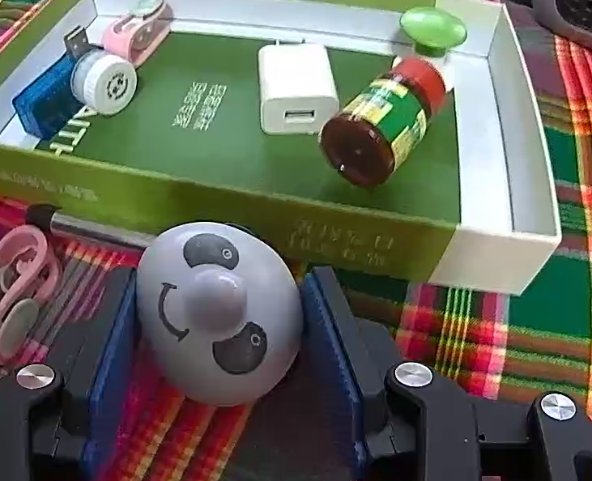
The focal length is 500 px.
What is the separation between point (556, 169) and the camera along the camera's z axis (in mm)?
207

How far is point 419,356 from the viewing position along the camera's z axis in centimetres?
15.9

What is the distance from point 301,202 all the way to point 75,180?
8.0 centimetres

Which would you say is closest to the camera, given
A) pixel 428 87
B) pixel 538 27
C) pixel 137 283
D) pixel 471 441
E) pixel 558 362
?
pixel 471 441

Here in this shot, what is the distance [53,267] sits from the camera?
0.17 metres

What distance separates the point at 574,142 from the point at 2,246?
25.5 centimetres

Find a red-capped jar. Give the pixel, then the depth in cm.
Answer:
(382, 123), 17.4 cm

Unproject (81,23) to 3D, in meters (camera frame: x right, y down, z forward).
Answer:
(-0.123, -0.124, 0.250)

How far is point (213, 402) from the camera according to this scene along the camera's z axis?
112 mm

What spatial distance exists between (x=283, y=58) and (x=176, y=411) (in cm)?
15.1

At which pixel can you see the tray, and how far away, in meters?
(189, 192), 0.154 meters

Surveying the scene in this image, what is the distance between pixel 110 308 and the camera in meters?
0.10

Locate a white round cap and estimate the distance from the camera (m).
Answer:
[104,80], 0.197 m

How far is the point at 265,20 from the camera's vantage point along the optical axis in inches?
9.91

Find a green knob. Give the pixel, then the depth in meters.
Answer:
[432, 27], 0.211 meters

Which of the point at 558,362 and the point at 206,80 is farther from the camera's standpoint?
the point at 206,80

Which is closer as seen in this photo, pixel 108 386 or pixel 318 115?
pixel 108 386

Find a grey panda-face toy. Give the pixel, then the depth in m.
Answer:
(218, 321), 0.104 m

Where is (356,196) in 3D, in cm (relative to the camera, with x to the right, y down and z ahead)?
(2.4, -1.7, 19.3)

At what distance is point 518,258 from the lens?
5.99 inches

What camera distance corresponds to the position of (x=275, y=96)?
195 mm

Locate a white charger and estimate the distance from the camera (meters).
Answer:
(297, 88), 0.197 meters

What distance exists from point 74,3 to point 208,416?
231 mm
